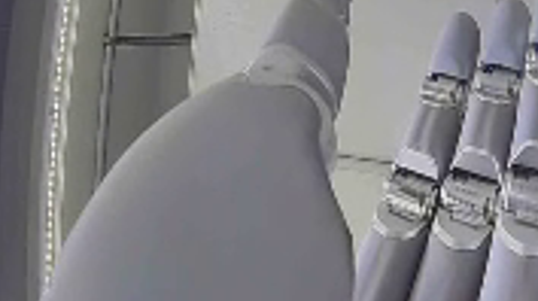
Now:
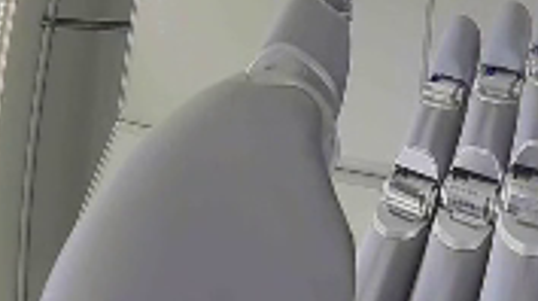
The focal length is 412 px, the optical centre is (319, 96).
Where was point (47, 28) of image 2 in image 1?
[108, 48]
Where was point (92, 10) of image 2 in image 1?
[154, 26]
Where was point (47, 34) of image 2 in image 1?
[109, 54]
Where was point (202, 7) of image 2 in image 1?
[266, 13]
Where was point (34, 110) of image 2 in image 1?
[101, 129]
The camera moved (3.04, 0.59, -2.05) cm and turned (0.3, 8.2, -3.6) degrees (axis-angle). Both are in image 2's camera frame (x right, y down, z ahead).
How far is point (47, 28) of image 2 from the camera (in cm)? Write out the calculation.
In image 1: (108, 48)
Lens distortion: too large to triangulate
Estimated depth: about 147.2 cm
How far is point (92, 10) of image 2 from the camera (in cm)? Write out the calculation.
In image 1: (154, 26)
Lens distortion: too large to triangulate
Estimated depth: about 148.6 cm
